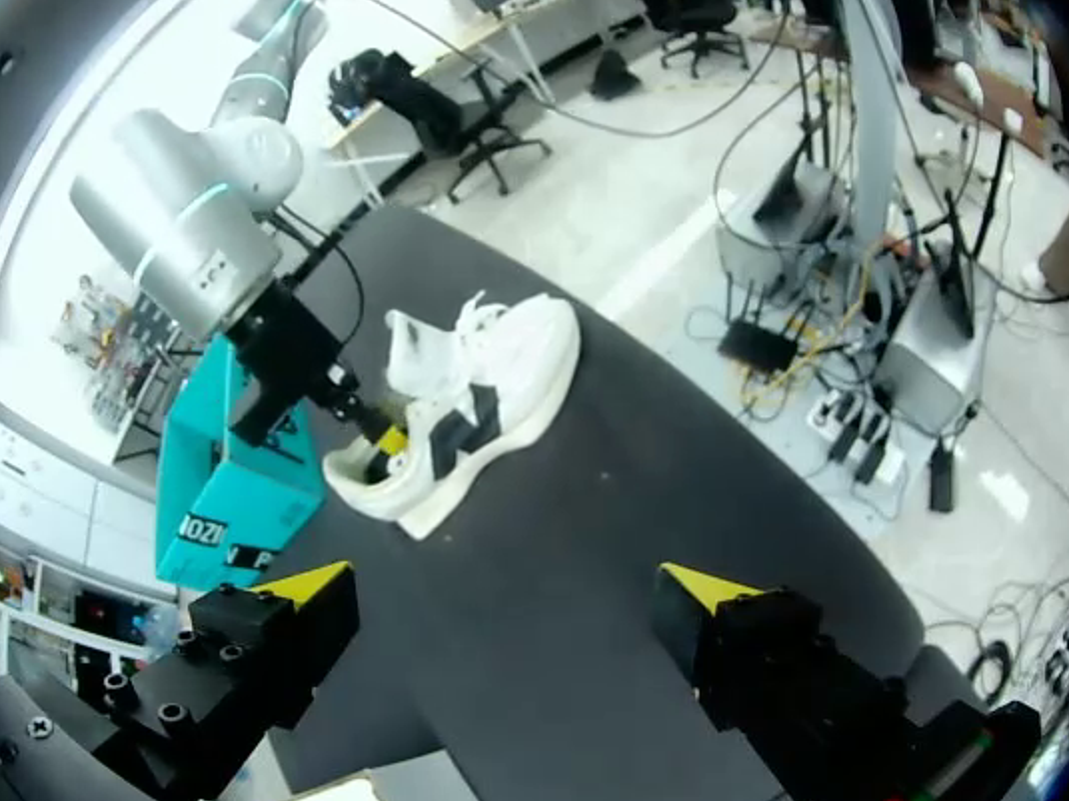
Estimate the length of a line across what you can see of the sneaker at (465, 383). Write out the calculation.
Physical span ≈ 24.5 cm
Opposite edges: (400, 525), (501, 305)
Span in pixels = √((501 − 400)² + (525 − 305)²) = 242 px
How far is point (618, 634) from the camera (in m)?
0.289
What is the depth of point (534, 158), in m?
2.142
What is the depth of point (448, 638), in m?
0.354
